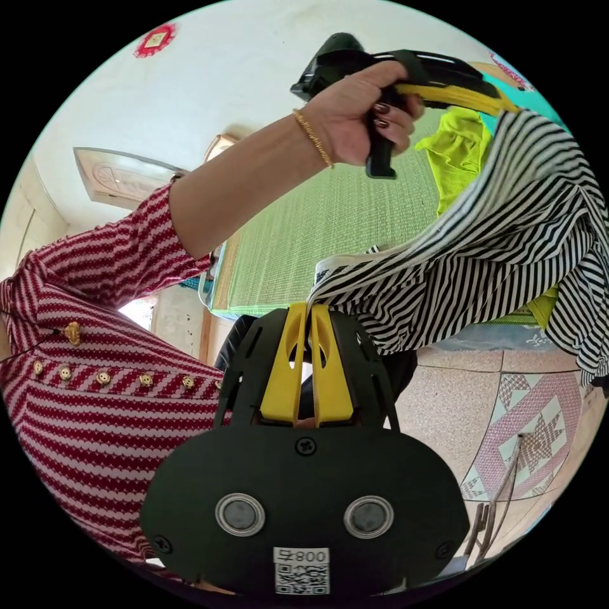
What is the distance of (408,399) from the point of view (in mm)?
654

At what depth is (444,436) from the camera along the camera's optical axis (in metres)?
0.495

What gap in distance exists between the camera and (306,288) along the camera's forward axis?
0.447 meters

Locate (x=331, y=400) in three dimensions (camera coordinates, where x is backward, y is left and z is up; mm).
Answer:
(-64, -10, -35)

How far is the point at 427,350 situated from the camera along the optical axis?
64.5 centimetres

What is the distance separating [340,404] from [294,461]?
0.029 meters

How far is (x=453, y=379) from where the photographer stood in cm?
54.0

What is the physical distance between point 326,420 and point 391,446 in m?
0.026

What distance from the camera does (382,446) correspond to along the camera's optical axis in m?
0.043

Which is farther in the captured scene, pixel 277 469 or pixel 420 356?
pixel 420 356

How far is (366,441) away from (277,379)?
0.042m

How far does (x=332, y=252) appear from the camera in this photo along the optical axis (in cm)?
41.1

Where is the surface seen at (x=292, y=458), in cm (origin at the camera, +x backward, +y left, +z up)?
(-4.1, 0.4, -4.3)

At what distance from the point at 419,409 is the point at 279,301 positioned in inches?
28.81

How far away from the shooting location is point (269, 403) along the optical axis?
62mm

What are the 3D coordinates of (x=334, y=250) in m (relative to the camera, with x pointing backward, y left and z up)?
(-0.407, -0.065, 0.140)

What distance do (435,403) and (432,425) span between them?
103mm

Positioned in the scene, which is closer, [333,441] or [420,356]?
[333,441]

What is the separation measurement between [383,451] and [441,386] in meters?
0.794

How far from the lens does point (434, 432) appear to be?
0.531m

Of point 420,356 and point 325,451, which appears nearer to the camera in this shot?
point 325,451
